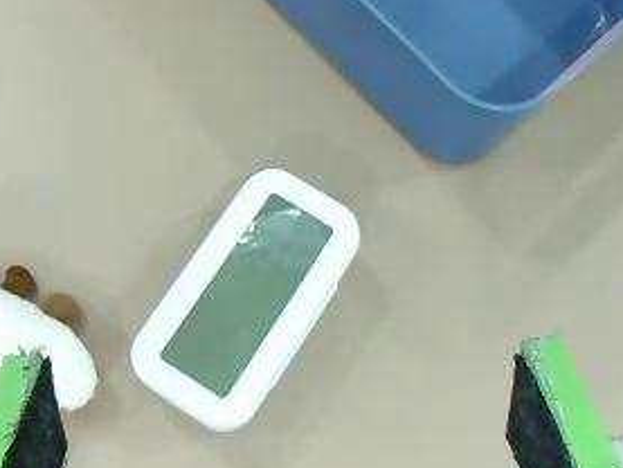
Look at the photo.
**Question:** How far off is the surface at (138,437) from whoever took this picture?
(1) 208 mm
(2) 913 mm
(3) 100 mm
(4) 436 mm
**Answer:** (4)

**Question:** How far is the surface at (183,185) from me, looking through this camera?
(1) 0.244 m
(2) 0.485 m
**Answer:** (2)

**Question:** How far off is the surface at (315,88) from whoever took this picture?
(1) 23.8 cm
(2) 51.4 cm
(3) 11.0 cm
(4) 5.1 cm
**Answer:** (2)

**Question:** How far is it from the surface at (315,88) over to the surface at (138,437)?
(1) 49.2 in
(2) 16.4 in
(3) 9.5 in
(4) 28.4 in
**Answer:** (3)

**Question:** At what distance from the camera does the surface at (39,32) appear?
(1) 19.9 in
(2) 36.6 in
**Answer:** (1)

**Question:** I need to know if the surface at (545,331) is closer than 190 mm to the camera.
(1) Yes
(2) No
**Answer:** (2)

